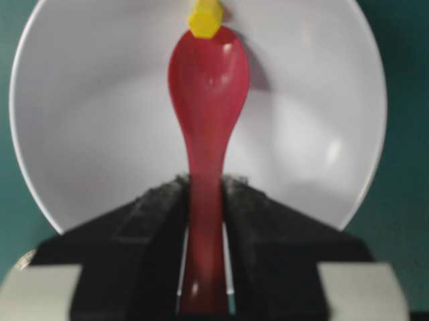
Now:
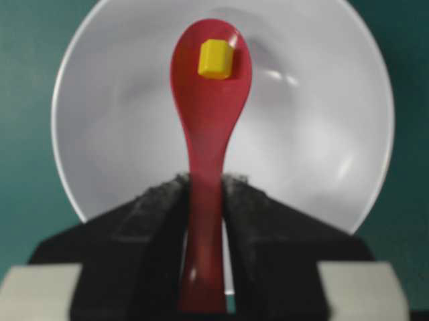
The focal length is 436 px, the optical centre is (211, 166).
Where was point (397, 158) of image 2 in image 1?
[392, 138]
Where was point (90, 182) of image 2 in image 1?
[56, 172]
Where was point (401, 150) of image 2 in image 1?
[396, 130]
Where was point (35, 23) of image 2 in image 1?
out of view
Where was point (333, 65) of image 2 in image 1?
[320, 41]
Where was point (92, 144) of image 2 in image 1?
[58, 130]
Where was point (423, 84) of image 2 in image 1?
[423, 56]
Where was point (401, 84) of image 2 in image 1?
[399, 57]
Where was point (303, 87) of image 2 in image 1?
[288, 63]
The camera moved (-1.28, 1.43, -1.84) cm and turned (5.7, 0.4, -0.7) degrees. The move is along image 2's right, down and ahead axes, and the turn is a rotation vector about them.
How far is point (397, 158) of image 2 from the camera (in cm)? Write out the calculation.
In image 1: (392, 138)
Lens distortion: small
Without the rotation = (392, 138) rotated by (-5.7, -0.4, 0.7) degrees = (388, 184)
Shift in y = 184 − 158 = 26 px
Pixels from centre = 184 − 166 = 18 px
Depth = (focal length × move down − pixels from centre × move ahead) ÷ shift = (436 × 1.43 − 18 × (-1.84)) ÷ 26 = (623.48 − (-33.12)) ÷ 26 = 656.6 ÷ 26 = 25.3 cm
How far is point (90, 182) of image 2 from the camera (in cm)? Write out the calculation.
In image 1: (56, 172)
Lens distortion: small
Without the rotation = (56, 172) rotated by (-5.7, -0.4, 0.7) degrees = (51, 214)
Shift in x = 51 − 90 = -39 px
Pixels from centre = 51 − 211 = -160 px
Depth = (focal length × move right − pixels from centre × move ahead) ÷ shift = (436 × (-1.28) − (-160) × (-1.84)) ÷ (-39) = (-558.08 − 294.4) ÷ (-39) = -852.48 ÷ (-39) = 21.9 cm
